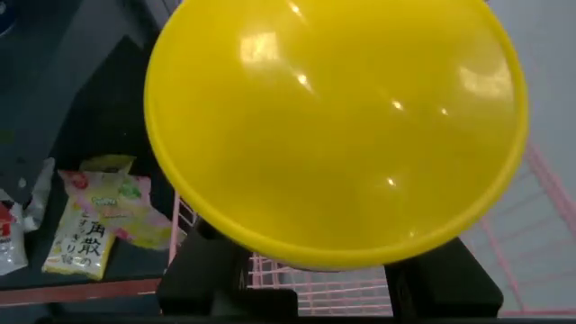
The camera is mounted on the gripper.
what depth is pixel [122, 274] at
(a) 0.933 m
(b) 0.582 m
b

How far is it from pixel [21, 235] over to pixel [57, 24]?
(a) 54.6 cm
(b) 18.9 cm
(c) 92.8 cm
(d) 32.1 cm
a

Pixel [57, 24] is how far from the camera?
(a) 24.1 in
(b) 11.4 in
b

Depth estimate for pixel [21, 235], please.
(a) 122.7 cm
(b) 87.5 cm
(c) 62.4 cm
c

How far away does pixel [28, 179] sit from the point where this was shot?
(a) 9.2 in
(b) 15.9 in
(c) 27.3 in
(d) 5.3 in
a

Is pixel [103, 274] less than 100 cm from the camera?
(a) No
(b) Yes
b

